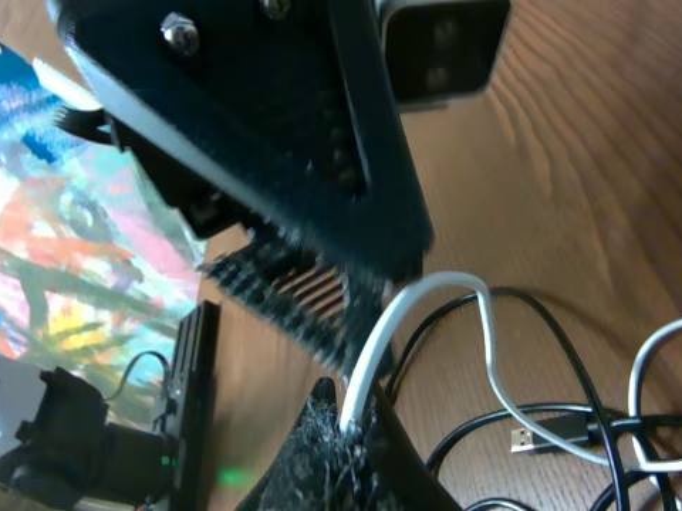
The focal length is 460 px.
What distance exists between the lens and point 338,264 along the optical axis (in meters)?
0.081

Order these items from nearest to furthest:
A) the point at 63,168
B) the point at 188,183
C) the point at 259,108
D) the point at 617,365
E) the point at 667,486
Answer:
the point at 259,108 < the point at 188,183 < the point at 667,486 < the point at 617,365 < the point at 63,168

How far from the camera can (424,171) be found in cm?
40.4

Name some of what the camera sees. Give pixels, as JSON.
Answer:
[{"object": "white cable", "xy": [384, 331]}]

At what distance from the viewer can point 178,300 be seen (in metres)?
1.124

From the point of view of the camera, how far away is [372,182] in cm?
8.2

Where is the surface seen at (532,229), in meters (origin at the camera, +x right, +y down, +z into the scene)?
(0.121, -0.017, 0.292)

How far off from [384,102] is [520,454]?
212 mm

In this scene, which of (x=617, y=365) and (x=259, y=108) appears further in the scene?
(x=617, y=365)

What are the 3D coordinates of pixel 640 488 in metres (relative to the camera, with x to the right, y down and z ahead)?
(0.124, 0.097, 0.191)

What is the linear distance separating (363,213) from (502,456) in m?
0.209

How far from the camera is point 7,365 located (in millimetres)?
355

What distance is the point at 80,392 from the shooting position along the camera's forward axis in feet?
1.286

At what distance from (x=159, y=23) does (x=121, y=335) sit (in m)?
1.275

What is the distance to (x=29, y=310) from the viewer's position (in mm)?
1117

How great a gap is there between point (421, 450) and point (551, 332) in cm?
10.3

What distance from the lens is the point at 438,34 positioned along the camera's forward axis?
149 mm

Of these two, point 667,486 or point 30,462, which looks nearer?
point 667,486
